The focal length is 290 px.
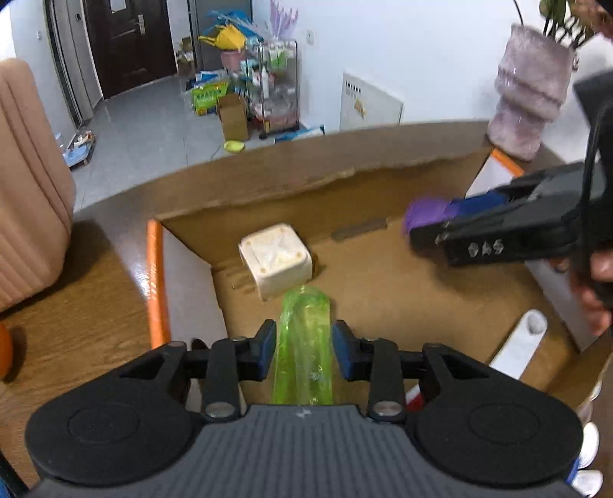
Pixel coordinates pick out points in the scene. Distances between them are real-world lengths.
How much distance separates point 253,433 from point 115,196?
1.190 feet

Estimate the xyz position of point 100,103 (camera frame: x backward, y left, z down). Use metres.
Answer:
(-2.891, 2.932, -2.178)

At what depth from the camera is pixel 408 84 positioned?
84.3 centimetres

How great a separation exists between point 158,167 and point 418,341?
6.384 feet

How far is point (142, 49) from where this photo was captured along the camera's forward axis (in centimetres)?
274.0

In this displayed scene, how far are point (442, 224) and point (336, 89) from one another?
1.372m

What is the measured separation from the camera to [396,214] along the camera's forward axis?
0.267m

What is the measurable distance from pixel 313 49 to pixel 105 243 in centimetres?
155.3

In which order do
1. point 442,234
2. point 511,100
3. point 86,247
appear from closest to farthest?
point 442,234
point 86,247
point 511,100

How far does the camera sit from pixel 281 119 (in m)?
1.788

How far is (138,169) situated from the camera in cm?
169.0

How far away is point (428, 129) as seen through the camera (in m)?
0.417

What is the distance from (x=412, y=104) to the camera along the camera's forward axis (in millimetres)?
868

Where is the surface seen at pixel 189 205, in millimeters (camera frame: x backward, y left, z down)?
(-288, 125, -53)

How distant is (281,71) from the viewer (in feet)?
4.974

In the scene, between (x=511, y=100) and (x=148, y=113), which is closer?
(x=511, y=100)

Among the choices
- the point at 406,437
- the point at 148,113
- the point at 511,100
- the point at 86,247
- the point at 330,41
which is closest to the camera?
the point at 406,437

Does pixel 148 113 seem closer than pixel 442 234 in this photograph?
No

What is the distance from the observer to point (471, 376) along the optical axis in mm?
73

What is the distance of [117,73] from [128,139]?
2.097m

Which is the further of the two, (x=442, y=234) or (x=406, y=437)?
(x=442, y=234)

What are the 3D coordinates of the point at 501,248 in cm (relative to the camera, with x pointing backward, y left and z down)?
(-13.1, -10.8, -0.3)

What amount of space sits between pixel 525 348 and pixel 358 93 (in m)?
1.225
